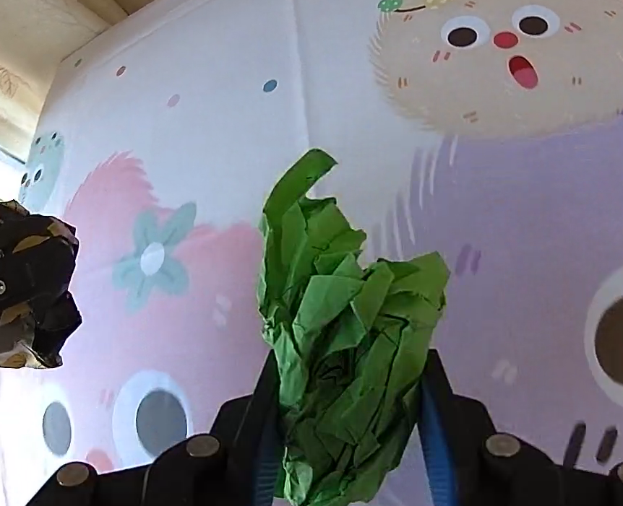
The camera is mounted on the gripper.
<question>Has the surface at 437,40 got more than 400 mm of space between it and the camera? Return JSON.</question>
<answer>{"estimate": false}</answer>
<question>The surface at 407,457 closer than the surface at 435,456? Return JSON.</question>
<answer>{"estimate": false}</answer>
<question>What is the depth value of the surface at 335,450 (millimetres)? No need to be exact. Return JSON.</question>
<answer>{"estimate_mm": 99}</answer>
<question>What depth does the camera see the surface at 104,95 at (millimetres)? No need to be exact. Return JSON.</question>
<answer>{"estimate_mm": 376}</answer>
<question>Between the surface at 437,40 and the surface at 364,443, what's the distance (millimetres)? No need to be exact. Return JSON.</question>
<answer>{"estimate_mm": 226}</answer>
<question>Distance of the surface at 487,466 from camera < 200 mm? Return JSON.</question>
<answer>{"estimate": true}</answer>
